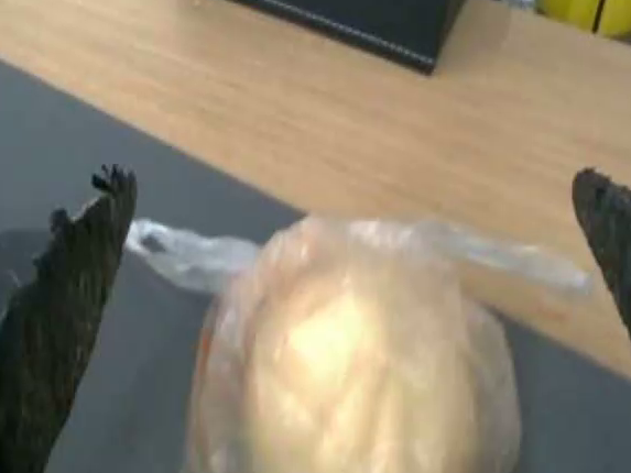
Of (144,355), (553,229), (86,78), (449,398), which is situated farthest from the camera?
(86,78)

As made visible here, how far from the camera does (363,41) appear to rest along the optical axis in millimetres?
356

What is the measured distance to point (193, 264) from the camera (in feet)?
0.726

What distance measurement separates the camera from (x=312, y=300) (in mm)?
161

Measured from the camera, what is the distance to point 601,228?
0.118 meters

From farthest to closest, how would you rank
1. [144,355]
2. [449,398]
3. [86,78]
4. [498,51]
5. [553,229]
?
[498,51] → [86,78] → [553,229] → [144,355] → [449,398]

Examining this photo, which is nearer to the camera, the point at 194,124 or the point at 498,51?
the point at 194,124

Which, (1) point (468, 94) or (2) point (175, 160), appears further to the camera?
(1) point (468, 94)

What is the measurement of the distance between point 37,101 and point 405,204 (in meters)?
0.211

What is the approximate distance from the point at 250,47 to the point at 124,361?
7.75 inches

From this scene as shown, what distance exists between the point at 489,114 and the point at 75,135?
24.1 cm

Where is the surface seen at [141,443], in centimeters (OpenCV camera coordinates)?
(-6.3, 5.6, 19.6)

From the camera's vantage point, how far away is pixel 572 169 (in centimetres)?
30.4

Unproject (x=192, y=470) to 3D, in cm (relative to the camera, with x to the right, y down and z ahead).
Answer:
(-4.1, 5.8, 18.1)

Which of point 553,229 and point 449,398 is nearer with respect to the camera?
point 449,398

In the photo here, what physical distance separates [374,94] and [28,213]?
0.656 feet

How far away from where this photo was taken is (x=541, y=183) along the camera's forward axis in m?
0.295

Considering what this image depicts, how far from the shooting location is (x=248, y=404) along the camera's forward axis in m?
0.161

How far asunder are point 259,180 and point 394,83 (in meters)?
0.115

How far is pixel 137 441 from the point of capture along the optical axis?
196 mm

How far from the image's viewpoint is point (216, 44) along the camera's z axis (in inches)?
13.93

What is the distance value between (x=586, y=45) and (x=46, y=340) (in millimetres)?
408

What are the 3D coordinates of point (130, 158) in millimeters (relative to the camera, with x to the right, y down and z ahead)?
(-97, -31, 279)
